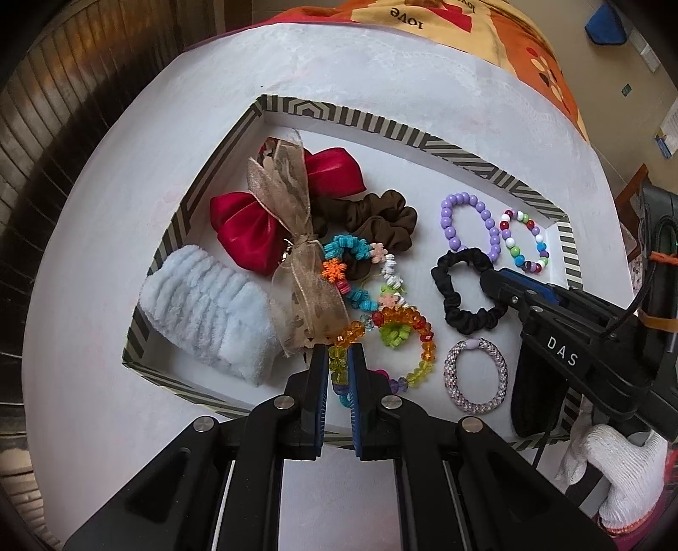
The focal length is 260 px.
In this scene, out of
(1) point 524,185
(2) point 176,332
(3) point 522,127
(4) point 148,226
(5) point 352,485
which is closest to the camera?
(2) point 176,332

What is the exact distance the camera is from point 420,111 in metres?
0.230

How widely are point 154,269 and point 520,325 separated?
0.885ft

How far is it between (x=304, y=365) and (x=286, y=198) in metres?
0.097

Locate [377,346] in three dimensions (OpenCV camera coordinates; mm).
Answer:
(24, 39, 160)

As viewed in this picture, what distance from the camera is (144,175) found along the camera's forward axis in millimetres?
171

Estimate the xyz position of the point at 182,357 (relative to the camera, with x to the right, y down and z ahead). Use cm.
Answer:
(-9.7, 4.5, 13.6)

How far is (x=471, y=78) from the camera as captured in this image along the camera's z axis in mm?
222

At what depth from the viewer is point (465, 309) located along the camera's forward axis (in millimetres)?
178

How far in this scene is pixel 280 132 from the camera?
201mm

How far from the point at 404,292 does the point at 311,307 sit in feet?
0.232

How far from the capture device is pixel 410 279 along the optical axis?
0.178m

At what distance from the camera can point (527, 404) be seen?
0.141 metres

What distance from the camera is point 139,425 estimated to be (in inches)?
4.69

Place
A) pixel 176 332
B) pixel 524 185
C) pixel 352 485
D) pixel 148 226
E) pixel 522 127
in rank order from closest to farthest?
pixel 176 332 < pixel 352 485 < pixel 148 226 < pixel 524 185 < pixel 522 127

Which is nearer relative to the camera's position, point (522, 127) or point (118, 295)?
point (118, 295)

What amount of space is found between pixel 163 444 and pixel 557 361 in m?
0.232

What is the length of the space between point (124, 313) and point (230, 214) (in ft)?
0.355

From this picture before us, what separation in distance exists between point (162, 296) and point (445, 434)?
0.439 ft

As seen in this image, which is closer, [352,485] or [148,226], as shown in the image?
[352,485]

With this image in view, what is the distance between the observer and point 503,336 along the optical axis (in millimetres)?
177

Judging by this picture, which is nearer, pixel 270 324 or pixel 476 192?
pixel 270 324

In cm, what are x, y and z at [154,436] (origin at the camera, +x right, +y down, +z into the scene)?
(-12.3, 10.2, 11.9)
